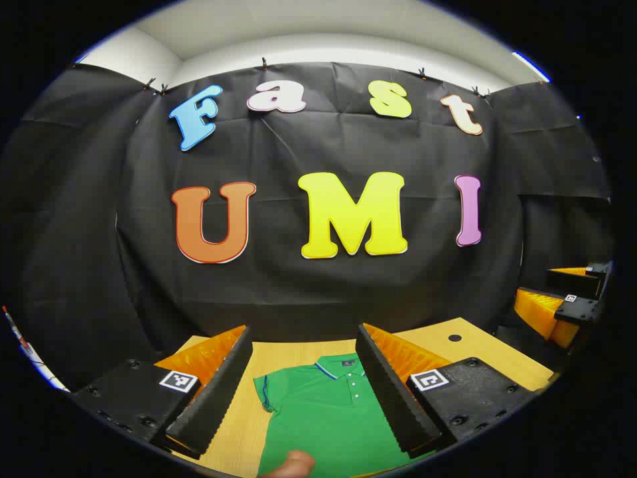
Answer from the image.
<question>Point column 294, row 134 — depth? Answer in a sentence.</question>
<answer>Looking through the camera, point column 294, row 134 is about 64.0 cm away.</answer>
<question>Quick check: how far is point column 424, row 99 from point column 205, row 238? Answer in a sentence.</question>
<answer>From point column 424, row 99 to point column 205, row 238 it is 108.2 cm.</answer>
<question>What's the z-distance of point column 166, row 315 from the camera? Answer in a sentence.</question>
<answer>From the viewpoint of this photo, point column 166, row 315 is 61.1 cm away.</answer>
